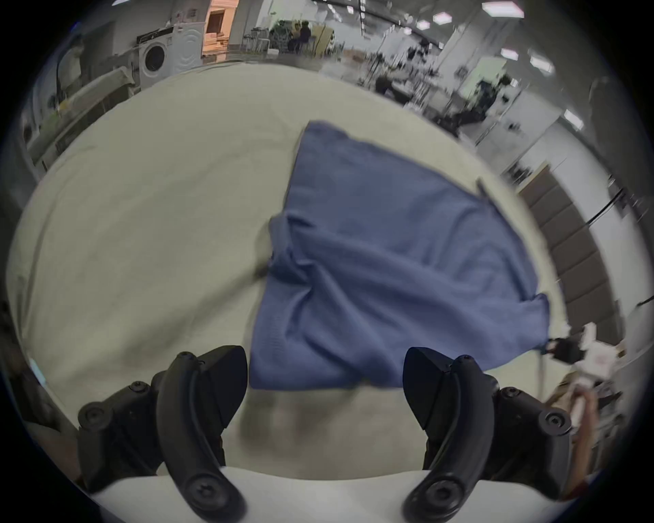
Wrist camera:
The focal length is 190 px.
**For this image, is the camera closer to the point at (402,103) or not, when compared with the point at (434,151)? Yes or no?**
No.

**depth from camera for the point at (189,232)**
About 12.1 centimetres.

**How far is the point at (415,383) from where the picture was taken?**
About 8.0 centimetres.

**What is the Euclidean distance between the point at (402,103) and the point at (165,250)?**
About 413.3 centimetres.

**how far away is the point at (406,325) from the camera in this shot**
About 14.6 centimetres.

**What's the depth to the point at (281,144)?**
About 19.9 centimetres.

